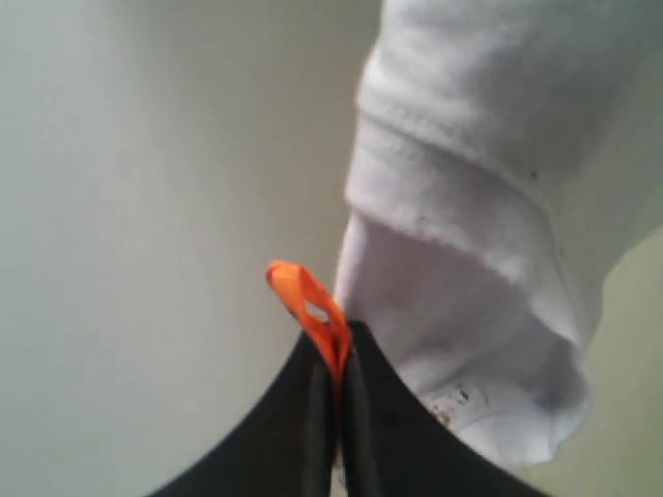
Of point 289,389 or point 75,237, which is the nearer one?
point 289,389

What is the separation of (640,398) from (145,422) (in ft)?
1.503

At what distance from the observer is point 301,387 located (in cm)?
8.7

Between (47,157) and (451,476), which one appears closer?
(451,476)

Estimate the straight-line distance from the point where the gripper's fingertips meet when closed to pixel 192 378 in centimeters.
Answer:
46.8

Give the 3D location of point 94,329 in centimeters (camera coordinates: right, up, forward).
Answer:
(-22.7, -10.1, 49.6)

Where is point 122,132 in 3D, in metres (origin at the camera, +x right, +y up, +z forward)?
(-0.185, 0.084, 0.459)

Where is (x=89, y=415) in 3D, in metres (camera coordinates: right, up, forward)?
(-0.234, -0.186, 0.503)

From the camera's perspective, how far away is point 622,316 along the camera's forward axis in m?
0.408

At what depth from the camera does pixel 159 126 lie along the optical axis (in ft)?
1.554

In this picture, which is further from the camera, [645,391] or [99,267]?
[99,267]

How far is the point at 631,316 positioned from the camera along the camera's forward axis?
0.401 metres

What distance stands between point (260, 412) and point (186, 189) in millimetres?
458

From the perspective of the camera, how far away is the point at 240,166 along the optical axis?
0.534m

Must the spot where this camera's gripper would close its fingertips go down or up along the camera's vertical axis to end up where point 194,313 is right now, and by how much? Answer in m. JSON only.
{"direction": "down", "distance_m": 0.061}

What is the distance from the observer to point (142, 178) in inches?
19.18

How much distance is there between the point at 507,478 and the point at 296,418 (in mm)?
31

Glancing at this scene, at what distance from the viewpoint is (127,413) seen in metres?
0.523

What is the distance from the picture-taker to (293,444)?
0.229ft

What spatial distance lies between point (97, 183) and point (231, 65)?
16.3cm

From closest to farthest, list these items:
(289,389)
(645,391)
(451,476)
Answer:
(451,476) < (289,389) < (645,391)

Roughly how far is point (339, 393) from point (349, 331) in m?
0.013

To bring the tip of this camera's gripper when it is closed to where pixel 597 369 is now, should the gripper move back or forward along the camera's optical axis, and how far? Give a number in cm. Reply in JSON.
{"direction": "forward", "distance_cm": 31.1}

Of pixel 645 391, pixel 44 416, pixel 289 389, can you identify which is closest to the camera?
pixel 289 389

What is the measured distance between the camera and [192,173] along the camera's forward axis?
51.0 centimetres

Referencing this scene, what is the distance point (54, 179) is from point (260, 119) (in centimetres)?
19.7

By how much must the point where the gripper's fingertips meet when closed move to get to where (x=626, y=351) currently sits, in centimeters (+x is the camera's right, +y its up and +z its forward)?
(23.3, -6.8, 28.8)
